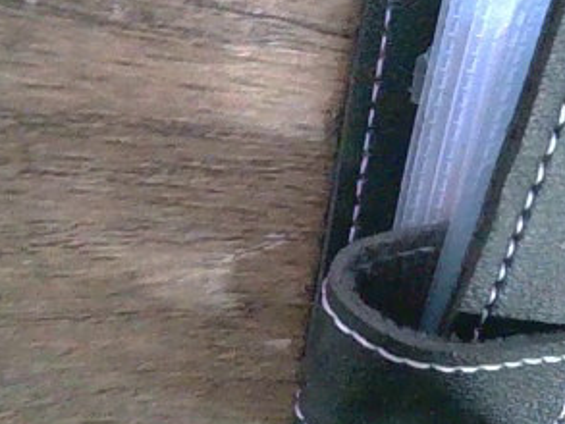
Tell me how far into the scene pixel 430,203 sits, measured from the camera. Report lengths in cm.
Approx. 8.7cm
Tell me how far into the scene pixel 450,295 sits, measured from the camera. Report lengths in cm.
Approx. 8.2cm
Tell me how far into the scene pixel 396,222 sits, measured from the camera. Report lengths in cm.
Approx. 9.2cm
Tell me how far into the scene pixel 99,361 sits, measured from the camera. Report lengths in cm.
Approx. 9.3cm
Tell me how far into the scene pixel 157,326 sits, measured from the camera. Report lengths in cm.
Approx. 9.4cm
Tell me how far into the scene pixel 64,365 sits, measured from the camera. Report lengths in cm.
Approx. 9.2cm
